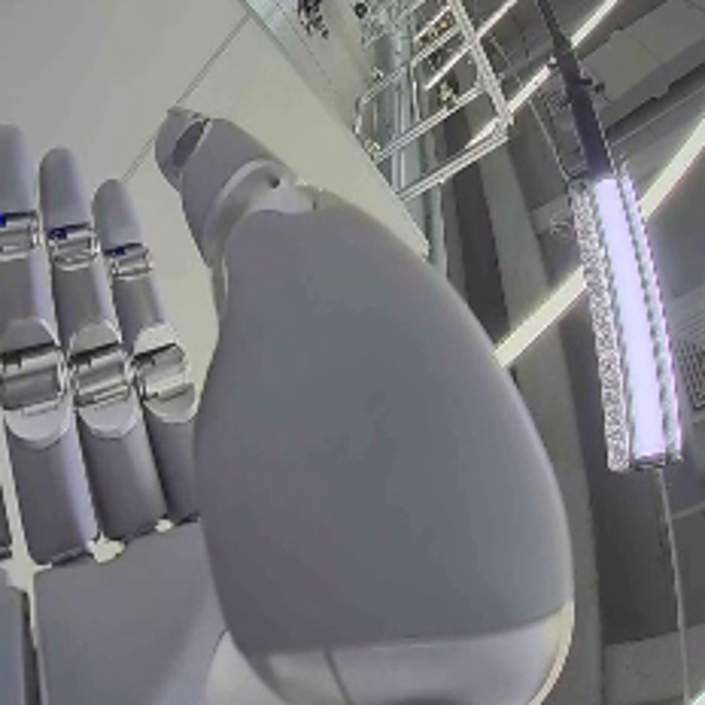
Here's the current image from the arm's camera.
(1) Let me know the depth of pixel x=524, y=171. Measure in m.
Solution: 2.267 meters
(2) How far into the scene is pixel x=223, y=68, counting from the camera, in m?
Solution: 1.190 meters
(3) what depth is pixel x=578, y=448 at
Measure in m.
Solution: 1.641 meters
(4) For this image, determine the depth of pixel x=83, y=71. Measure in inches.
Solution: 36.0 inches
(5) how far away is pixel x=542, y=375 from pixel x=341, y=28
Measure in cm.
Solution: 269.3 centimeters
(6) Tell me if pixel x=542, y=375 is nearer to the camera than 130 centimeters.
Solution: no
